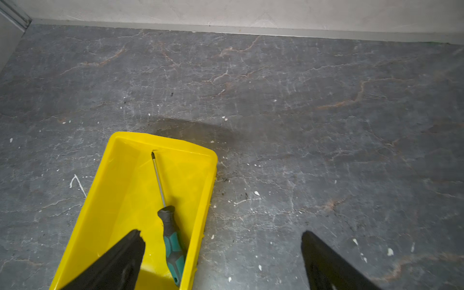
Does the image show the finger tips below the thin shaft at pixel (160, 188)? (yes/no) Yes
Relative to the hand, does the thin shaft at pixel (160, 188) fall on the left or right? Left
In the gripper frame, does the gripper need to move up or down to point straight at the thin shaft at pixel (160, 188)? Down
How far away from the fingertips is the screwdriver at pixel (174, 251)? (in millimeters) 197 mm
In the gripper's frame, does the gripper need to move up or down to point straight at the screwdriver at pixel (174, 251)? Down
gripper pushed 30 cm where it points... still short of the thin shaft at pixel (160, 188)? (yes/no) No
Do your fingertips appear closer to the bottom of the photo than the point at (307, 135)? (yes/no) Yes
